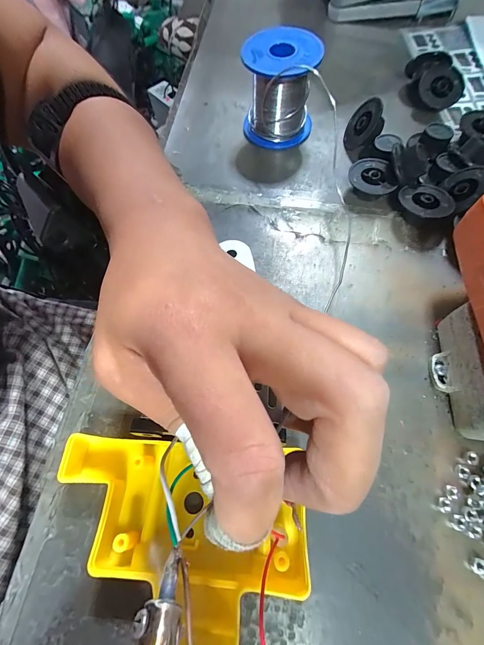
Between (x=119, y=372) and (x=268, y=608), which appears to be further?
(x=268, y=608)

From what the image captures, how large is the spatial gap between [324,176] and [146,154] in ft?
0.49

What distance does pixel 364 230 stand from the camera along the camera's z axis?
0.23 metres

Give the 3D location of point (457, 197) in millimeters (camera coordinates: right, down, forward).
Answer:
(158, -92, 215)

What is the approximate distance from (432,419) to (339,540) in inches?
3.41

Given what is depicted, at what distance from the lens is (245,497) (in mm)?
69

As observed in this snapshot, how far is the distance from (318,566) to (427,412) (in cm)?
10.5

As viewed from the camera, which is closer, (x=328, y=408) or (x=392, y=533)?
(x=328, y=408)

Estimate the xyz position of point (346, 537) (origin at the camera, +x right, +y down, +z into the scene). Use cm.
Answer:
(5.5, 11.3, 15.4)

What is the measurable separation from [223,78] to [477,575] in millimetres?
450

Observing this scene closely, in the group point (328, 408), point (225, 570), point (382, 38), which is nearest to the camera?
point (328, 408)

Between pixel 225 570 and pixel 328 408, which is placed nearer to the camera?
pixel 328 408

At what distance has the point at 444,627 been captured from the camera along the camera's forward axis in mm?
141

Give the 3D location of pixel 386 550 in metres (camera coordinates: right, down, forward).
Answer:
(0.075, 0.119, 0.152)

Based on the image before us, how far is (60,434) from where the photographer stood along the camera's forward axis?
180 millimetres

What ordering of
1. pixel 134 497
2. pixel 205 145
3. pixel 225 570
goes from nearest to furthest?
pixel 225 570
pixel 134 497
pixel 205 145

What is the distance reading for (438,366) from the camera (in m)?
0.18

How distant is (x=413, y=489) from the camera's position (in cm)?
16.2

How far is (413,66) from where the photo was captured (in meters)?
0.27

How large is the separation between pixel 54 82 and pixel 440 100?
31.2cm

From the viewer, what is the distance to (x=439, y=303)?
20.2 cm

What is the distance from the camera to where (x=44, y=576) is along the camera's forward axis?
15.0 centimetres

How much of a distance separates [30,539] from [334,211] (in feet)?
0.95
